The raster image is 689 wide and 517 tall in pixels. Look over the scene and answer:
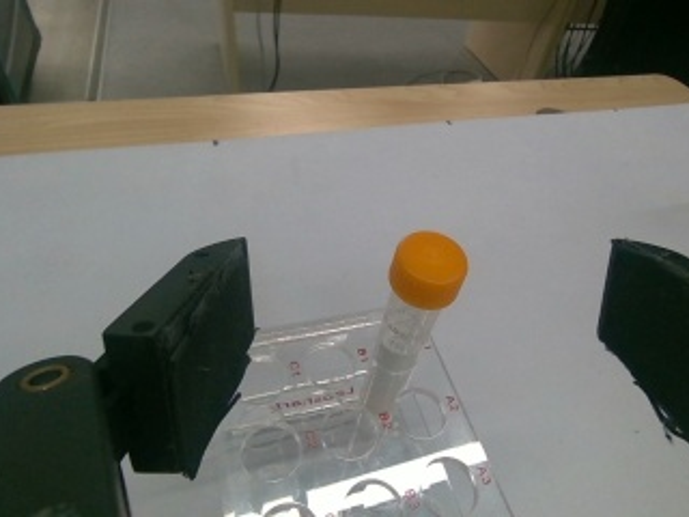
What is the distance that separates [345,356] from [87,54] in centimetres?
206.3

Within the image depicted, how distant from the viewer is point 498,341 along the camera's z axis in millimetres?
255

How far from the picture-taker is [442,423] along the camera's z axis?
14.9 cm

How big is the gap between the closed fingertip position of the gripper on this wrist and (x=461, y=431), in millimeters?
63

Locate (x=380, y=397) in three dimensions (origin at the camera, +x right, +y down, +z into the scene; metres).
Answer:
(0.012, 0.045, 0.151)

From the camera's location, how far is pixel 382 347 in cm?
15.3

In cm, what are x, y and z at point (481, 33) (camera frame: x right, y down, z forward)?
(61.4, -100.7, 203.8)

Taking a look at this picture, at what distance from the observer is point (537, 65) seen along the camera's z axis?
65.58 inches

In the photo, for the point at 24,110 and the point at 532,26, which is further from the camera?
the point at 532,26

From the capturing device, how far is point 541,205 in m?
0.341

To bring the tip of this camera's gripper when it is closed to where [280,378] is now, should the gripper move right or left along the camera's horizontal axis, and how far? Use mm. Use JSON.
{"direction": "left", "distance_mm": 39}

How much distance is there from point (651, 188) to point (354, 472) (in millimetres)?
368

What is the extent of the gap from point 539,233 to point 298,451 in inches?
9.72

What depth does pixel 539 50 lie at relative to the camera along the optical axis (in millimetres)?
1628

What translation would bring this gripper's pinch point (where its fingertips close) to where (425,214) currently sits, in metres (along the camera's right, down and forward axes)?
(0.038, -0.037, 0.210)

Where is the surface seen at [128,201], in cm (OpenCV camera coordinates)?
(-13.5, -3.6, 30.2)

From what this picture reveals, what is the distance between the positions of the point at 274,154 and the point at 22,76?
147.2cm

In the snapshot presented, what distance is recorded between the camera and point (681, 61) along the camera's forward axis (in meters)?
1.086

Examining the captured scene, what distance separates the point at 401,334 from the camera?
0.464 ft

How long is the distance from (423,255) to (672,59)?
1.363m

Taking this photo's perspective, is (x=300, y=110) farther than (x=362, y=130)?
Yes

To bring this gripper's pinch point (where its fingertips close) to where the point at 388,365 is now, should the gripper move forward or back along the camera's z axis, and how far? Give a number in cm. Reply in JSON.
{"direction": "forward", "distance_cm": 4.4}

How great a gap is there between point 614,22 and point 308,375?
4.992ft

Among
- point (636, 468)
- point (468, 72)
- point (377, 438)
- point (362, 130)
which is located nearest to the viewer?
point (377, 438)

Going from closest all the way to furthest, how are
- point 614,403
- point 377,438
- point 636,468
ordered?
point 377,438 → point 636,468 → point 614,403

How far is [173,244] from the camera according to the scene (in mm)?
281

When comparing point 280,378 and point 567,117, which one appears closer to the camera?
point 280,378
